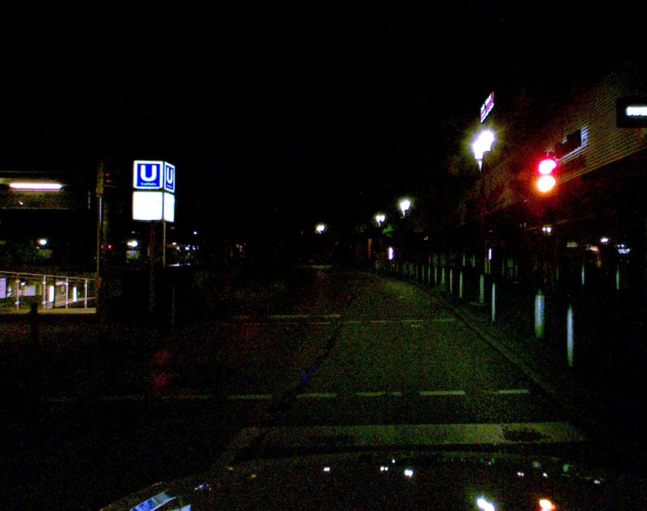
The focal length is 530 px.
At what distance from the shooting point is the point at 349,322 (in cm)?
1180

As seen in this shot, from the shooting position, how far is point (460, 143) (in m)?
32.0

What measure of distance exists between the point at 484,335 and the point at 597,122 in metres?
5.50

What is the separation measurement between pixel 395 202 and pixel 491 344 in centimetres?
4917

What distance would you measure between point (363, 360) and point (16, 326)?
8.40 metres

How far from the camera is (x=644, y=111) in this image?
7.47 meters

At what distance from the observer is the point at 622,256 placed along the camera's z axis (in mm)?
12849

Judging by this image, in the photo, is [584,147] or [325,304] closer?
[584,147]

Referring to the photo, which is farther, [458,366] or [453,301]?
[453,301]

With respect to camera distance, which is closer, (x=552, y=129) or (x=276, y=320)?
(x=276, y=320)

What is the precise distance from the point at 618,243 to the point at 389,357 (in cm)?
855

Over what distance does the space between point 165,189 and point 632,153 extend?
10610 millimetres

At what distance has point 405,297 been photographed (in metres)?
17.6

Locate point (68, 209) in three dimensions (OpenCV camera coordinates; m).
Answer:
(-6.03, -1.10, 13.83)

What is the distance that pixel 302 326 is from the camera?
11.5m

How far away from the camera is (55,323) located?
12561 mm

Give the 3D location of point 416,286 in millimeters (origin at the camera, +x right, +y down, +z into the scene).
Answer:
(4281, 1367, 23128)

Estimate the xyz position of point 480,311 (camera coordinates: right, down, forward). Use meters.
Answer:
(3.91, 1.35, 12.49)

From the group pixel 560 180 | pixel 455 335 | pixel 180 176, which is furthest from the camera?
pixel 180 176

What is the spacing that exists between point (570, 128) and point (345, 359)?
29.1 feet

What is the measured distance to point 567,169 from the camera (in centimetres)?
1257

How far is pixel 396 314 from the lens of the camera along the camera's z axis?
13.0m

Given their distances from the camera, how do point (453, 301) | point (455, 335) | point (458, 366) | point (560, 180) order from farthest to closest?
1. point (453, 301)
2. point (560, 180)
3. point (455, 335)
4. point (458, 366)
